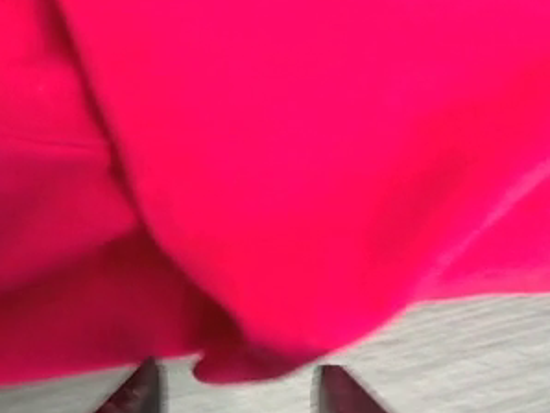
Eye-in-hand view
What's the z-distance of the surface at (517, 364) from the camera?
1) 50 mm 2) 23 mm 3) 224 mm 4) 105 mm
3
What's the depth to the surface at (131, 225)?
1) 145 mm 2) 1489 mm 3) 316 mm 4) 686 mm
1
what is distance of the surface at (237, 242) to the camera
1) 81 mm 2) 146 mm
2
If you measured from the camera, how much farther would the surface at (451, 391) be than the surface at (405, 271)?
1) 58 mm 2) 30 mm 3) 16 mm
1
